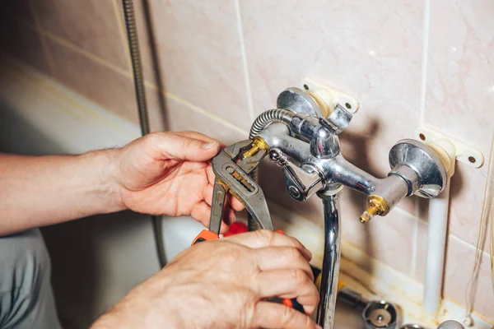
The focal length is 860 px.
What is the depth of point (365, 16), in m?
0.94
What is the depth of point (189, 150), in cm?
103.7
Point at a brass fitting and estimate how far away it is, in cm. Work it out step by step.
Pixel: (375, 208)
Edge pixels: (361, 221), (384, 199)
Span in pixels = sqrt((384 - 361)**2 + (221 - 199)**2) = 32 px
Physical span ~ 3.3 cm
Depth = focal length * physical span / span in pixels = 860 * 3.3 / 32 = 88.7 cm
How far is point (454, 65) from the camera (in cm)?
89.9
